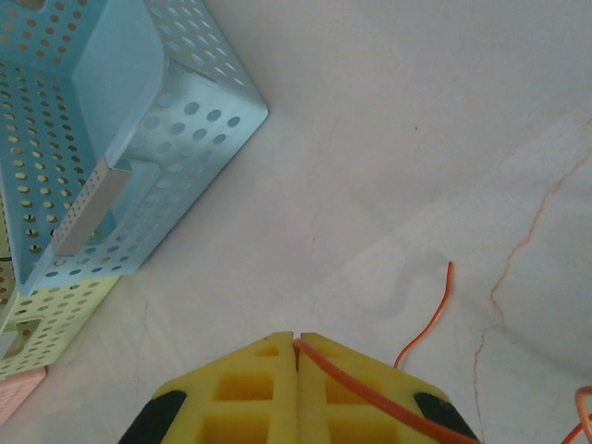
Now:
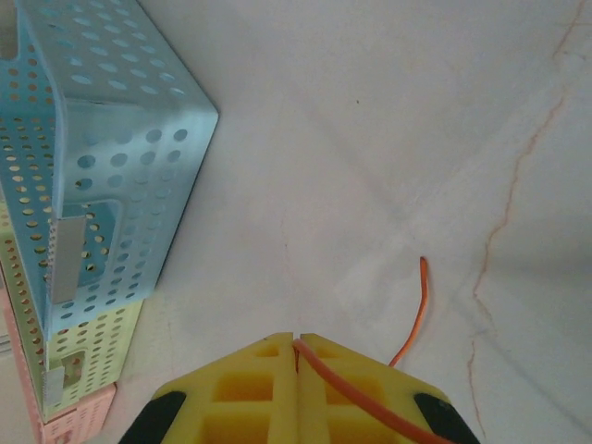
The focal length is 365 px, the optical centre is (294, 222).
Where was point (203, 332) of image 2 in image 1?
[189, 316]
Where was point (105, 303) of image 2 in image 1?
[91, 271]
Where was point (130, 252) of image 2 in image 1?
[140, 222]
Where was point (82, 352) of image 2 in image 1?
[38, 321]
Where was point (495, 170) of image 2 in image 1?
[526, 200]
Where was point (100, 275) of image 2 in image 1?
[103, 238]
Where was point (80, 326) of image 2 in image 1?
[49, 291]
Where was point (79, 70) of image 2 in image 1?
[170, 39]
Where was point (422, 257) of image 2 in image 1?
[450, 262]
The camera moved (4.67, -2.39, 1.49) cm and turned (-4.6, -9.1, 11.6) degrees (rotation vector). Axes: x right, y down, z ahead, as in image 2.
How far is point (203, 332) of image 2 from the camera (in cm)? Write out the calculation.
In image 1: (189, 316)
Lens distortion: small
With the camera's turn undone = (189, 316) rotated by (4.6, 9.1, -11.6) degrees = (267, 296)
Parallax in x = 267 − 203 = 64 px
Pixels from centre = 267 − 294 = -27 px
Depth = (focal length × move right − pixels from centre × move ahead) / parallax = (365 × 4.67 − (-27) × 1.49) / 64 = (1704.55 − (-40.23)) / 64 = 1744.78 / 64 = 27.3 cm
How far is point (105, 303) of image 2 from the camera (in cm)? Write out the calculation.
In image 1: (91, 271)
Lens distortion: small
With the camera's turn undone = (91, 271) rotated by (4.6, 9.1, -11.6) degrees = (172, 270)
Parallax in x = 172 − 105 = 67 px
Pixels from centre = 172 − 294 = -122 px
Depth = (focal length × move right − pixels from centre × move ahead) / parallax = (365 × 4.67 − (-122) × 1.49) / 67 = (1704.55 − (-181.78)) / 67 = 1886.33 / 67 = 28.2 cm
